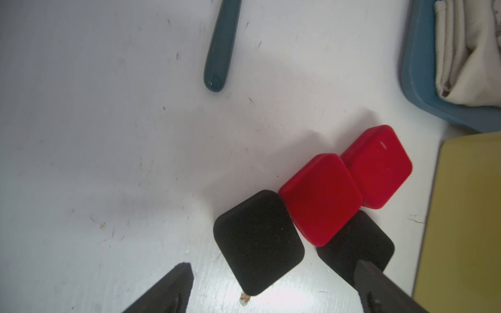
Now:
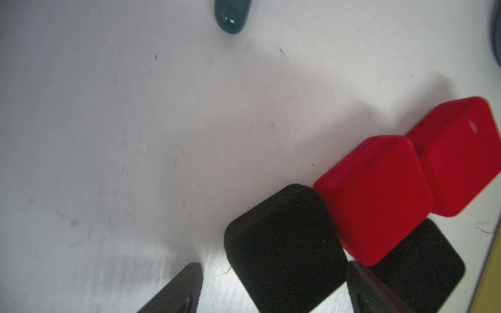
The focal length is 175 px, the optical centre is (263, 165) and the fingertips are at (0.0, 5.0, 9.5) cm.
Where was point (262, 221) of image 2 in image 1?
[238, 215]
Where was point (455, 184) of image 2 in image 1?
[376, 184]
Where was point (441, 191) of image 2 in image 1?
[368, 191]
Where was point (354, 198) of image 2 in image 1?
[302, 197]
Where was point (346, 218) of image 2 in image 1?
[297, 211]
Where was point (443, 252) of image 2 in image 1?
[376, 235]
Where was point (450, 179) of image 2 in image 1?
[371, 181]
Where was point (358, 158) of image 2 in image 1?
[306, 170]
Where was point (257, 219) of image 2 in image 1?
[234, 213]
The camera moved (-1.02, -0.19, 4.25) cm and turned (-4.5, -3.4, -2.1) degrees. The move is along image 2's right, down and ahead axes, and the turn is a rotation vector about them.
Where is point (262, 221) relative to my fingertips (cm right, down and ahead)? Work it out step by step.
In image 1: (238, 215)
Lens distortion: small
Without the rotation = (238, 215) rotated by (4.5, 3.4, 2.1) degrees = (247, 199)
Disparity in y = 199 − 221 = -22 px
Pixels from centre = 199 − 165 = 34 px
Depth = (focal length × move down − pixels from centre × move ahead) / disparity = (175 × (-0.19) − 34 × 4.25) / (-22) = (-33.25 − 144.5) / (-22) = -177.75 / (-22) = 8.1 cm
Right of the camera ≈ 0.0 cm
Down from the camera ≈ 2.4 cm
From the fingertips = (right, down, depth) − fingertips = (0.0, 2.4, 8.1) − (0.0, 5.0, 9.5) = (0.0, -2.6, -1.4) cm
Between the fingers? no
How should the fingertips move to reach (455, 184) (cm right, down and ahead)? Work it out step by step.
In image 1: (376, 184)
Lens distortion: small
Without the rotation = (376, 184) rotated by (4.5, 3.4, 2.1) degrees = (390, 175)
Disparity in x = 390 − 455 = -65 px
Pixels from centre = 390 − 263 = 127 px
Depth = (focal length × move right − pixels from centre × move ahead) / disparity = (175 × (-1.02) − 127 × 4.25) / (-65) = (-178.5 − 539.75) / (-65) = -718.25 / (-65) = 11.1 cm
Right of the camera ≈ 12.2 cm
Down from the camera ≈ 1.0 cm
From the fingertips = (right, down, depth) − fingertips = (12.2, 1.0, 11.1) − (0.0, 5.0, 9.5) = (12.2, -4.0, 1.6) cm
Between the fingers? no
